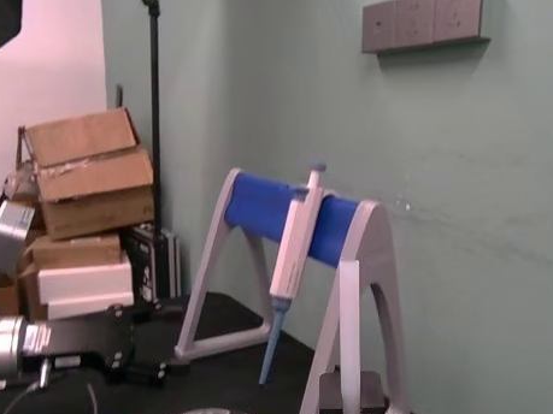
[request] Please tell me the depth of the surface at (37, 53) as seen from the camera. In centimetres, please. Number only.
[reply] 243.6
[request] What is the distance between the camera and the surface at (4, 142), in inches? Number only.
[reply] 96.7
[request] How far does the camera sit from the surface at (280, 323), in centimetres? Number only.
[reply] 50.9
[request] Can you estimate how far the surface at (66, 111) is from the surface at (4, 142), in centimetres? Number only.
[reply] 32.7
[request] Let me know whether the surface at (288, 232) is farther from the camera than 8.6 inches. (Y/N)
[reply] Y.
